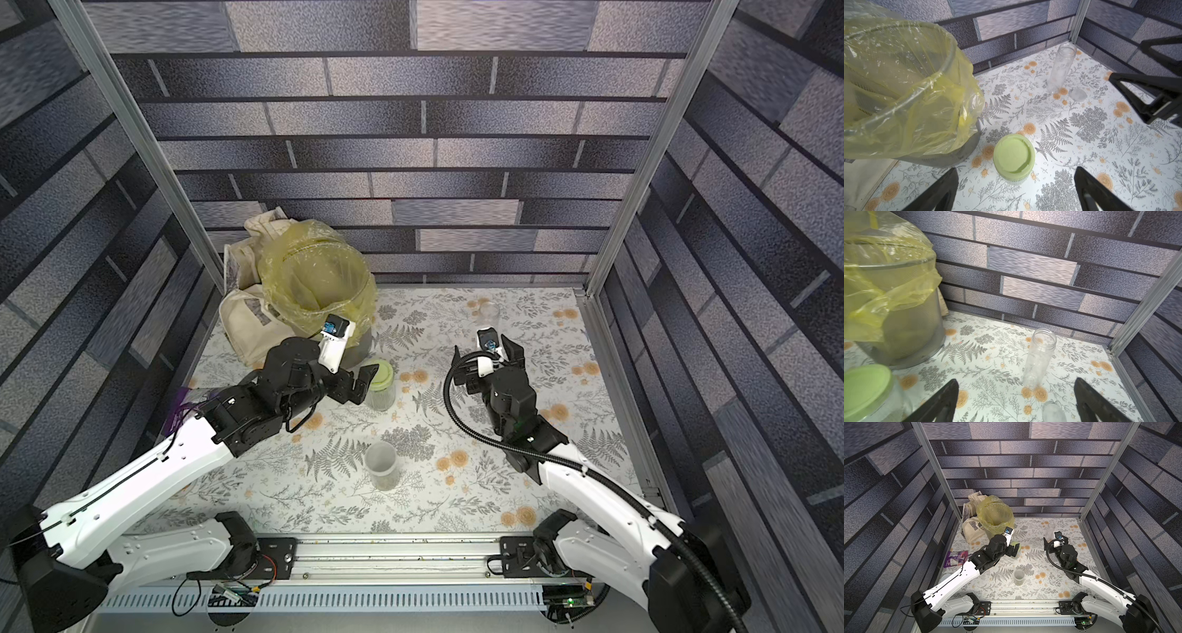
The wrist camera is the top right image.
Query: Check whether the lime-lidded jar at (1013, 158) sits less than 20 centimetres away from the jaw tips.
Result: Yes.
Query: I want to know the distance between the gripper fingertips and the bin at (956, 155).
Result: 26.8 centimetres.
